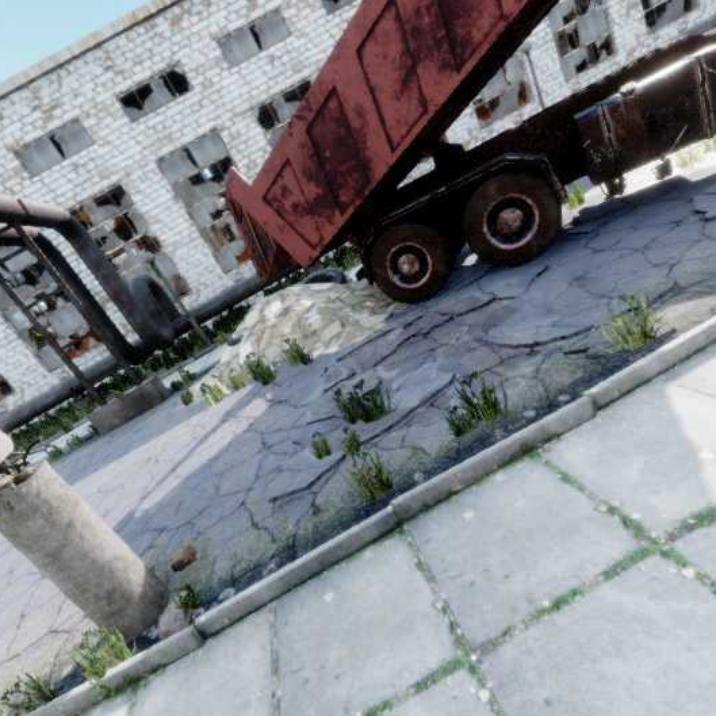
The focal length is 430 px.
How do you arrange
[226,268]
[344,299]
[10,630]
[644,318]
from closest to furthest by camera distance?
1. [644,318]
2. [10,630]
3. [344,299]
4. [226,268]

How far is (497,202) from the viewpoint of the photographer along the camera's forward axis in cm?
609

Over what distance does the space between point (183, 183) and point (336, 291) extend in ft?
103

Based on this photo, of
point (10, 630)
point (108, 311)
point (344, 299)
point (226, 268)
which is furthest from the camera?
point (226, 268)

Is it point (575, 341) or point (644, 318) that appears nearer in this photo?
point (644, 318)

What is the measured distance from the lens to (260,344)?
8.45 metres

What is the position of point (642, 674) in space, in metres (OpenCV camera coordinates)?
(1.06, 1.18, 1.55)

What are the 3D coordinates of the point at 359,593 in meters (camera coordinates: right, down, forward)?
(0.01, 1.41, 2.49)

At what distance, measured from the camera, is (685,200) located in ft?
18.5

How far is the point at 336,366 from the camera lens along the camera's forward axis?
651 cm

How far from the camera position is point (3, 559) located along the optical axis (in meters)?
5.99

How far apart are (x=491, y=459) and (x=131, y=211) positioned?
3828cm

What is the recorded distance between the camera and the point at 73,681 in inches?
117

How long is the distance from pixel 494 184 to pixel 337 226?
2.30m

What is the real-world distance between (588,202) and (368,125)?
170 inches

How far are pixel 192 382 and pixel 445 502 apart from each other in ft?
30.8

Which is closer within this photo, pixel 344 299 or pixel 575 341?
pixel 575 341

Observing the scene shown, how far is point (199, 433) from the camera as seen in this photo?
22.3ft

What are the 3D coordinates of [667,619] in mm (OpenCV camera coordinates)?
(1231, 1041, 1669)

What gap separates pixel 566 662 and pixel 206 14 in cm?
2248

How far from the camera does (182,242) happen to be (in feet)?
62.9

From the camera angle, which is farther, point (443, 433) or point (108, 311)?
point (108, 311)

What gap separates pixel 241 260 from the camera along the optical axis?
74.3ft
